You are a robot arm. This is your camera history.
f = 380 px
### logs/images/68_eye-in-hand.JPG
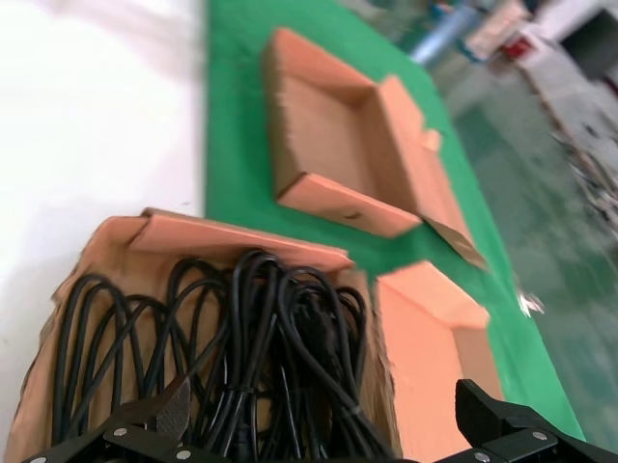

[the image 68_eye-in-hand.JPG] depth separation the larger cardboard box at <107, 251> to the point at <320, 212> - 6.2 in
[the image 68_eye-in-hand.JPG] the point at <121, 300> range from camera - 9.2 in
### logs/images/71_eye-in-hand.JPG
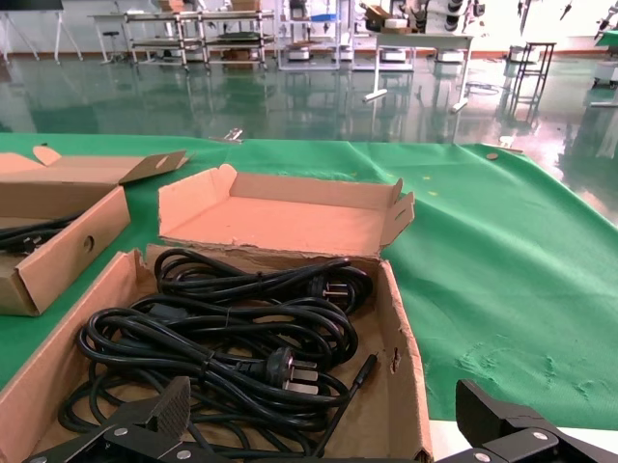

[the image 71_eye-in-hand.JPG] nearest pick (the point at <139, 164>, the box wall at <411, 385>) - the box wall at <411, 385>
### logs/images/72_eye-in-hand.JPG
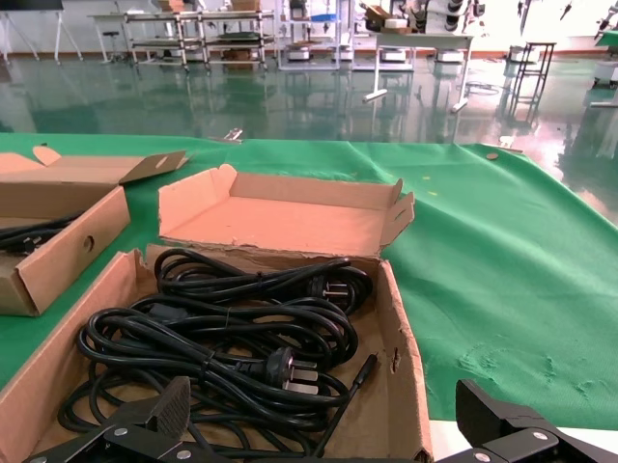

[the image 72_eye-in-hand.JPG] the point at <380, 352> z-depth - 12.1 in
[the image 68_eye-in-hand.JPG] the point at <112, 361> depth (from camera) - 8.7 in
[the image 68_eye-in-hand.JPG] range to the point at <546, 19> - 216.2 in
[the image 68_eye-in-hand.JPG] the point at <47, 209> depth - 10.1 in
